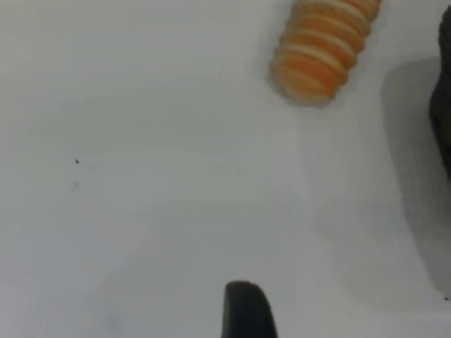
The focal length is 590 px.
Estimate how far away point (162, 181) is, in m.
0.48
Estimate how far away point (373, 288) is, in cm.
44.4
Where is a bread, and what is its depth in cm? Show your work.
Location: (329, 26)
Edge pixels: (293, 7), (367, 36)
Apparent size = √((367 - 293)² + (36 - 7)²) = 79 px
Actual size ≈ 6.3 cm
Distance from the camera = focal length × actual size / apparent size = 590 × 6.3 / 79 = 47.1 cm
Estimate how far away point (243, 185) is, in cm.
47.4
